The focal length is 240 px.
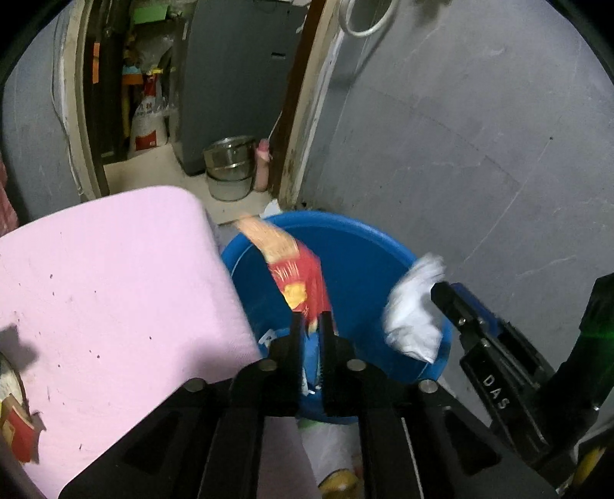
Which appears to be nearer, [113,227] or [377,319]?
[113,227]

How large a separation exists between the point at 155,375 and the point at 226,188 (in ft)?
2.887

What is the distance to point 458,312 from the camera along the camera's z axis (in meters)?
0.126

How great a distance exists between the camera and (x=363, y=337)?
15.12 inches

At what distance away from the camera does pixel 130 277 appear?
114 mm

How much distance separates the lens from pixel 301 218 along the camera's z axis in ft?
1.008

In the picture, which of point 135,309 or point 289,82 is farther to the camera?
point 289,82

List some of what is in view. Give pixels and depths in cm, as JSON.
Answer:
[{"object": "blue tub", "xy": [357, 246], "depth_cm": 32.8}, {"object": "red-and-orange snack wrapper", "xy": [296, 276], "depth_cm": 12.5}]

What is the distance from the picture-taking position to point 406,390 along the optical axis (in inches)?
2.68

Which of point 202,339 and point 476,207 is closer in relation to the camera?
point 202,339

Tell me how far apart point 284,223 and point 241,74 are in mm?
852

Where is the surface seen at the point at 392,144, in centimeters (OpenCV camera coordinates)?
(23.7, -32.1, 57.5)

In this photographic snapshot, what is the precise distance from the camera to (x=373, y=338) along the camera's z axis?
1.162 feet

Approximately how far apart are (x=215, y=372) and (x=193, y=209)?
0.127m

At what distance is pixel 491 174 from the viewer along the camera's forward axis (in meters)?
0.373

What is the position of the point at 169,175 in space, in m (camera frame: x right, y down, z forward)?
(-0.681, -0.408, 0.958)

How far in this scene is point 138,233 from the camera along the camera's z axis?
0.447ft

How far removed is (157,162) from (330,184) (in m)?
0.946
